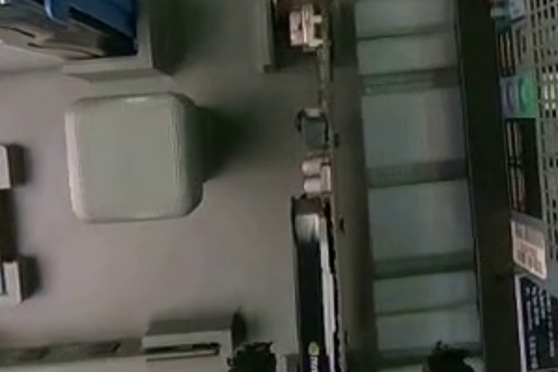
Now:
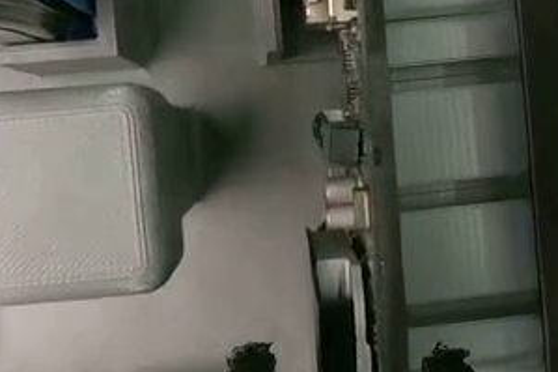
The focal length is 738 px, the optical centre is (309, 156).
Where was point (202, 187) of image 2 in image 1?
[213, 167]
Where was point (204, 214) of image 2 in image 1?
[214, 186]
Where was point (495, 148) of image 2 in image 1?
[442, 138]
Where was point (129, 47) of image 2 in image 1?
[161, 61]
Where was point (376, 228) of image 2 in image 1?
[336, 192]
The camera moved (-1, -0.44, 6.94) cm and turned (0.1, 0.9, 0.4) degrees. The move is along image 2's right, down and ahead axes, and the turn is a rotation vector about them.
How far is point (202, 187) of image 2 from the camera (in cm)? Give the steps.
Same point in image 1: (213, 167)
Lens distortion: small
Without the rotation = (213, 167) rotated by (-0.1, -0.9, -0.4) degrees = (201, 169)
Parallax in y = 169 − 187 = -18 px
Pixels from centre = 169 − 156 = 13 px
Depth = (focal length × move down − pixels from centre × move ahead) ÷ parallax = (738 × (-0.44) − 13 × 6.94) ÷ (-18) = (-324.72 − 90.22) ÷ (-18) = -414.94 ÷ (-18) = 23.1 cm
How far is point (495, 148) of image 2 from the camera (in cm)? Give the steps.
Same point in image 1: (442, 138)
Lens distortion: small
Without the rotation = (442, 138) rotated by (-0.1, -0.9, -0.4) degrees = (430, 138)
Parallax in x = 430 − 495 = -65 px
Pixels from centre = 430 − 309 = 121 px
Depth = (focal length × move right − pixels from centre × move ahead) ÷ parallax = (738 × (-1) − 121 × 6.94) ÷ (-65) = (-738 − 839.74) ÷ (-65) = -1577.74 ÷ (-65) = 24.3 cm
